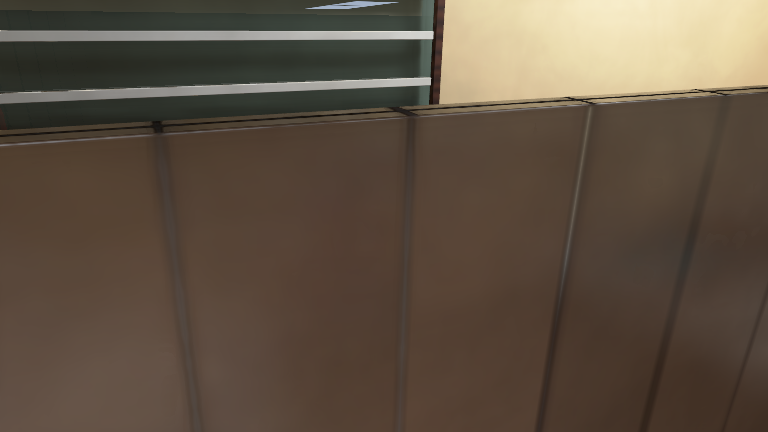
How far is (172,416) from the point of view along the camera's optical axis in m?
0.30

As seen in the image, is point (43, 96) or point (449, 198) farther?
point (43, 96)

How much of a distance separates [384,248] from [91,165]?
0.16 meters

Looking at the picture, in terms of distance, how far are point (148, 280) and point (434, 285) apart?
0.17m

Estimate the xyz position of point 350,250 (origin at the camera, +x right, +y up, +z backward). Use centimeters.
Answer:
(-1.9, -2.0, -30.9)

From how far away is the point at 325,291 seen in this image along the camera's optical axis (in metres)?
0.31

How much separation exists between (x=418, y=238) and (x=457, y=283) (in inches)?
1.89

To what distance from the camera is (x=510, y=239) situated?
1.173 ft

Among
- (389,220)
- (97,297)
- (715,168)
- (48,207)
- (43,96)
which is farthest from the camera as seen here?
(43,96)

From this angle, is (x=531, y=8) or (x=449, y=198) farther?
(x=531, y=8)

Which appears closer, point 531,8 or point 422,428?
point 422,428

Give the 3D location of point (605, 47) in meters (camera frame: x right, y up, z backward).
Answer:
(0.847, 0.644, -2.063)

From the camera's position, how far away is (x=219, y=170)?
26.2 centimetres

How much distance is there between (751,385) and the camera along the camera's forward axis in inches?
22.62

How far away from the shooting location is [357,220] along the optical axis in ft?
1.00

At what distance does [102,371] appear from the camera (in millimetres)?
273

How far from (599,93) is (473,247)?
201.5 cm

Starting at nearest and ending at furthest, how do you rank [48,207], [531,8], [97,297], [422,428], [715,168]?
[48,207], [97,297], [422,428], [715,168], [531,8]

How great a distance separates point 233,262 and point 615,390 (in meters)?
0.36

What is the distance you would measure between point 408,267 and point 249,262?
9.7 centimetres

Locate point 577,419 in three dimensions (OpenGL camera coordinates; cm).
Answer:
(16.6, -17.4, -46.2)

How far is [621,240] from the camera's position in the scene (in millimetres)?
405

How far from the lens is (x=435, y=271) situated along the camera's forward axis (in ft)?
1.12
